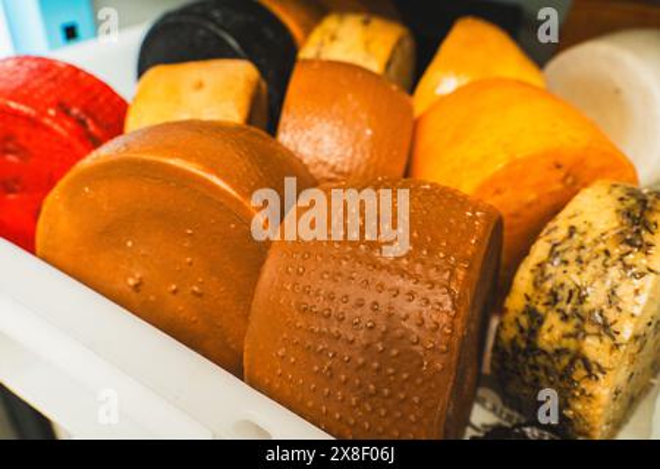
Test: the round cheese block at (172, 226) width greater than 0.4 m? nope
Give the 3D distance separating the textured cheese rind at (200, 94) and the round cheese block at (172, 226). 0.137 m
